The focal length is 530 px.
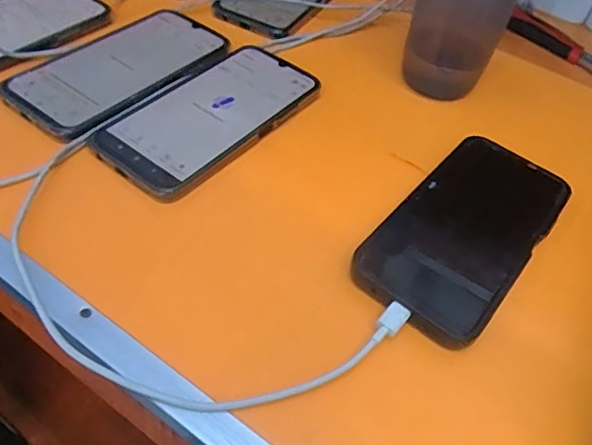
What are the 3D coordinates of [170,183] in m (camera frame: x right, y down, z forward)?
(-0.078, -0.024, 0.334)

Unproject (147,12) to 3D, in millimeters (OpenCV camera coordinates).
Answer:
(-132, -186, 473)

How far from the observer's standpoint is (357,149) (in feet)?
1.28

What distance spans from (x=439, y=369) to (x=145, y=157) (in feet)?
0.72

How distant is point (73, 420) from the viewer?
961 millimetres

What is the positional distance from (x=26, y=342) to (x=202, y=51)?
2.450ft

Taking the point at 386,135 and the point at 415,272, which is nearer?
the point at 415,272

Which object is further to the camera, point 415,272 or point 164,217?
point 164,217

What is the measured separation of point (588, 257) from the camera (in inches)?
13.20

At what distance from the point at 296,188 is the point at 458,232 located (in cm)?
11.1

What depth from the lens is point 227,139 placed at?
1.203 feet

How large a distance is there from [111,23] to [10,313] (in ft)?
0.86

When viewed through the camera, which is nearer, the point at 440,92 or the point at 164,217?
the point at 164,217

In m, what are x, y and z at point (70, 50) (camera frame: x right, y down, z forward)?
(-0.178, -0.136, 0.421)

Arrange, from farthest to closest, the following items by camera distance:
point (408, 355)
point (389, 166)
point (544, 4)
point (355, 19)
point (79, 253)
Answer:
point (544, 4)
point (355, 19)
point (389, 166)
point (79, 253)
point (408, 355)

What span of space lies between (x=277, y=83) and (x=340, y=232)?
0.13 meters

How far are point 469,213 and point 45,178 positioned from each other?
10.54 inches

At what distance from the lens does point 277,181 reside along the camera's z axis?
14.45 inches

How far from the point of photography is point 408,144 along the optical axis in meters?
0.40

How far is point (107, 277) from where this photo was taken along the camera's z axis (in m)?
0.35

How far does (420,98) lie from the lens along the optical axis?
1.423 ft

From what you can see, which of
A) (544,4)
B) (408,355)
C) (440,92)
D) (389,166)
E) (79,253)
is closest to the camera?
(408,355)

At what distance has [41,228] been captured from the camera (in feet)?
1.11
